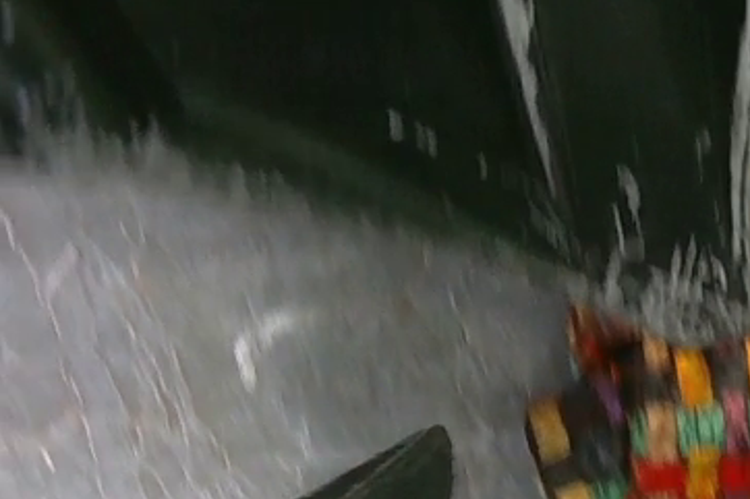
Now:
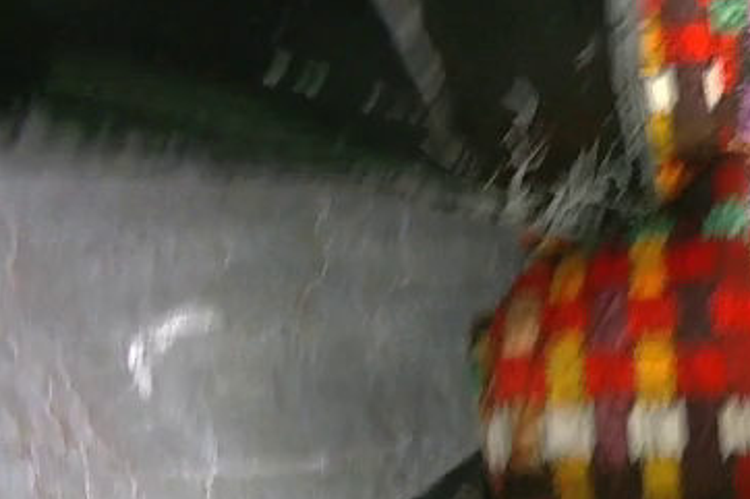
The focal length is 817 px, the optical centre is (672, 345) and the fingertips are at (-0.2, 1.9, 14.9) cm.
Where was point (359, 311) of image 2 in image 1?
[453, 311]
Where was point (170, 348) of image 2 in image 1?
[275, 343]
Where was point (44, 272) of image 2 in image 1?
[167, 269]
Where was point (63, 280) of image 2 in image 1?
[183, 277]
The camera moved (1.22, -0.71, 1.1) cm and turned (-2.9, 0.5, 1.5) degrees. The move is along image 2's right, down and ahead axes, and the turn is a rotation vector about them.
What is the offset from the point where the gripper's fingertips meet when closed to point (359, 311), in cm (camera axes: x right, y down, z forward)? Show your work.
In image 1: (453, 311)
Lens distortion: small
With the camera's turn undone = (453, 311) rotated by (2.9, -0.5, -1.5) degrees = (443, 275)
Shift in x = 443 - 359 = 84 px
Pixels from centre = 443 - 672 = -229 px
Depth = (focal length * move right - pixels from centre * move ahead) / shift = (817 * 1.22 - (-229) * 1.1) / 84 = (996.74 - (-251.9)) / 84 = 1248.64 / 84 = 14.9 cm
Right of the camera = (x - centre x) * depth / focal length = (359 - 672) * 14.9 / 817 = -5.7 cm
Down from the camera = (y - centre y) * depth / focal length = (311 - 345) * 14.9 / 817 = -0.6 cm
From the fingertips = (right, down, depth) - fingertips = (-5.7, -0.6, 14.9) - (-0.2, 1.9, 14.9) = (-5.5, -2.5, 0.0) cm
Between the fingers? no
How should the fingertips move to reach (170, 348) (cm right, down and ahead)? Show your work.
In image 1: (275, 343)
Lens distortion: small
With the camera's turn undone = (275, 343) rotated by (2.9, -0.5, -1.5) degrees = (265, 312)
Shift in x = 265 - 170 = 95 px
Pixels from centre = 265 - 672 = -407 px
Depth = (focal length * move right - pixels from centre * move ahead) / shift = (817 * 1.22 - (-407) * 1.1) / 95 = (996.74 - (-447.7)) / 95 = 1444.44 / 95 = 15.2 cm
Right of the camera ~ -9.5 cm
Down from the camera ~ 0.1 cm
From the fingertips = (right, down, depth) - fingertips = (-9.5, 0.1, 15.2) - (-0.2, 1.9, 14.9) = (-9.3, -1.8, 0.3) cm
Between the fingers? no
